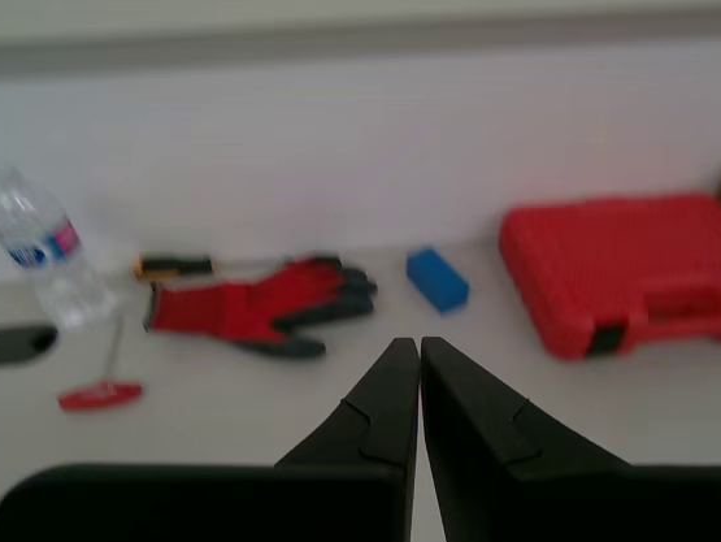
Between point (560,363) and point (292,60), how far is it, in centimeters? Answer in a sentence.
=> The real-world distance between point (292,60) and point (560,363) is approximately 39.3 centimeters.
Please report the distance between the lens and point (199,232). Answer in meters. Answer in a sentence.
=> From where the picture was taken, point (199,232) is about 0.616 meters away.
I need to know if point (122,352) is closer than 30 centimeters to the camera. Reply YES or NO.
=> NO
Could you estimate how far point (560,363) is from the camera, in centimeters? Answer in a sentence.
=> Seen from the camera, point (560,363) lies at a depth of 49.6 centimeters.
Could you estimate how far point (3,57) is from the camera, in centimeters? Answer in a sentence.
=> In this image, the depth of point (3,57) is roughly 45.9 centimeters.
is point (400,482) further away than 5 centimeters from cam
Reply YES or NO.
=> NO
